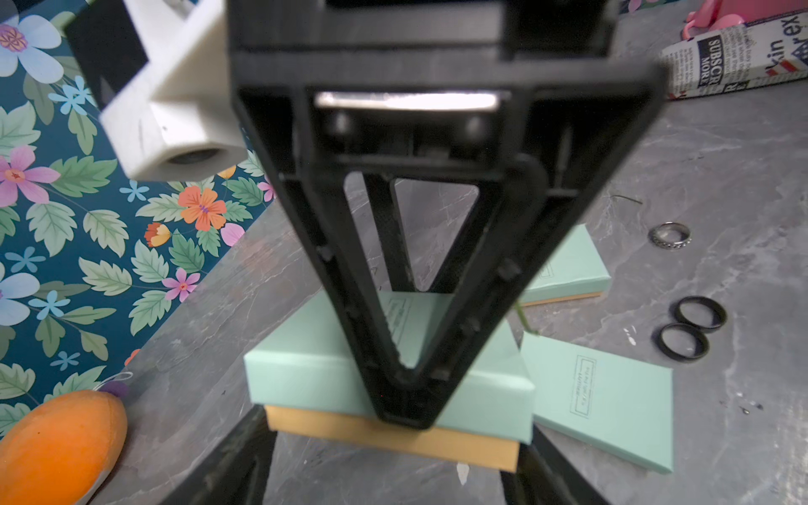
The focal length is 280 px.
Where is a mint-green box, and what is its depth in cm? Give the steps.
Location: (604, 397)
Endpoints: (588, 443), (610, 354)
Size in pixels = sqrt((610 - 588)**2 + (443 - 354)**2) = 92 px
Actual size ~ 5.2 cm
Distance = focal length * actual size / size in pixels = 280 * 5.2 / 92 = 15.8 cm
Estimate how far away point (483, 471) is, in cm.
19.3
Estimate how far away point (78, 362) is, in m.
0.431
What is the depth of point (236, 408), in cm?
30.9
